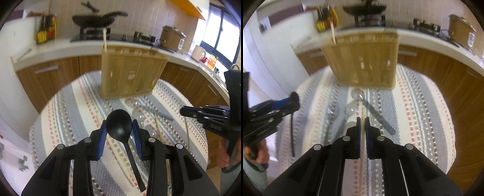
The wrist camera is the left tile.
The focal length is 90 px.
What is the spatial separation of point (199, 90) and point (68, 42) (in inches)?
45.85

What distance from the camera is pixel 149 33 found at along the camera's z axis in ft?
2.823

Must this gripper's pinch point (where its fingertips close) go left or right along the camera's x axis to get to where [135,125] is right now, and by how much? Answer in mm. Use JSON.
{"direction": "right", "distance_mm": 19}

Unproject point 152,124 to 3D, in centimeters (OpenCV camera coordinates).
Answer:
(8.9, 6.8, 24.2)

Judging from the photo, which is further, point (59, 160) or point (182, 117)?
point (182, 117)

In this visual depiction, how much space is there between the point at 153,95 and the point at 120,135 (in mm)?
255

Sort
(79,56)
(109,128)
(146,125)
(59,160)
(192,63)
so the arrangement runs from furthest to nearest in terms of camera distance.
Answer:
(192,63) → (79,56) → (146,125) → (109,128) → (59,160)

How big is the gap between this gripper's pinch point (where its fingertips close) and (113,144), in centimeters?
9.1

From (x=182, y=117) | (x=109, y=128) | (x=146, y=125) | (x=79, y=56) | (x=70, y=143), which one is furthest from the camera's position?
(x=79, y=56)

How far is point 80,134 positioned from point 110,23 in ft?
2.188

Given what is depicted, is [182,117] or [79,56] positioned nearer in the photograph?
[182,117]

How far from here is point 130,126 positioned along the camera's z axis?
0.114m

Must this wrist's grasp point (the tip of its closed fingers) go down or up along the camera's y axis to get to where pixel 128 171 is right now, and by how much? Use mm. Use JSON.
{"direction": "down", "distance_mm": 116}

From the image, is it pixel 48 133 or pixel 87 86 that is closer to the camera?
pixel 48 133

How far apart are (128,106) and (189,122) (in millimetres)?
239

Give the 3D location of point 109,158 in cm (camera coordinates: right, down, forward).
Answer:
(-2.2, 12.5, 16.9)

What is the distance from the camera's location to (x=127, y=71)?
221 mm

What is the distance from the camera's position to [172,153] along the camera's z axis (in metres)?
0.062

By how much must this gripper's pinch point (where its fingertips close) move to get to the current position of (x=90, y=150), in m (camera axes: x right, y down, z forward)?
(-0.026, 0.009, -0.062)

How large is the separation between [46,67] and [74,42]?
181mm

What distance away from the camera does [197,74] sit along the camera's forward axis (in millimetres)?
686

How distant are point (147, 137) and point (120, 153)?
12.6cm

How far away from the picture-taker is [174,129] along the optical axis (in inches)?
9.40

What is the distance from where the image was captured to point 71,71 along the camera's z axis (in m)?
0.398

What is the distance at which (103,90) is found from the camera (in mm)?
261

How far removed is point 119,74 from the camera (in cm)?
22.4

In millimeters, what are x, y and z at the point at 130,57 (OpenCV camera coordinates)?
(23, -94, 191)
